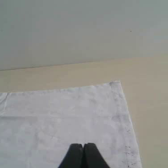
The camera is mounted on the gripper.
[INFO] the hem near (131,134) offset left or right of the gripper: right by 88 mm
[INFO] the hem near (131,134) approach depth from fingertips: 239 mm
